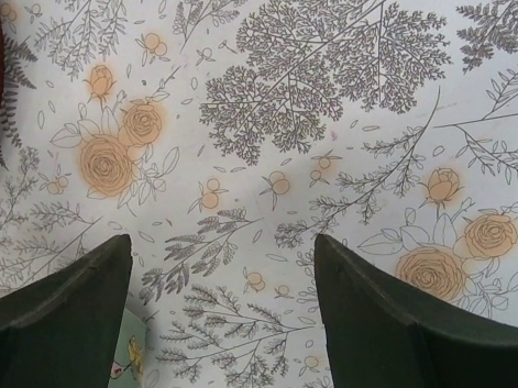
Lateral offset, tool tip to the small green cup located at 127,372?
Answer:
6.5 cm left.
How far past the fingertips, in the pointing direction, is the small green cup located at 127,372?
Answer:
1.1 cm.
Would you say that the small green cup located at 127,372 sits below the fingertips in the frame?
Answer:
Yes.
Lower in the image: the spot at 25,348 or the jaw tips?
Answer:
The spot at 25,348.
